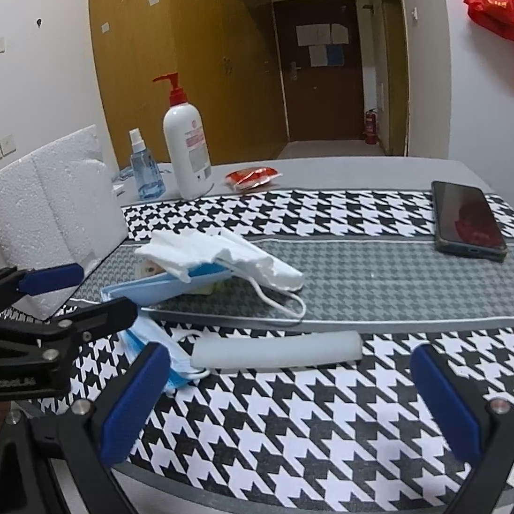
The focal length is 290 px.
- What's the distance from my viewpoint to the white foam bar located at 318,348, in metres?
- Roughly 0.169 m.
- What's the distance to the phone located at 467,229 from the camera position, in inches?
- Roughly 9.9 in.
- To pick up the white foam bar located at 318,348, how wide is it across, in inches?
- Roughly 0.8 in.
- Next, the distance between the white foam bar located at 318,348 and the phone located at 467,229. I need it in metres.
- Roughly 0.203 m.
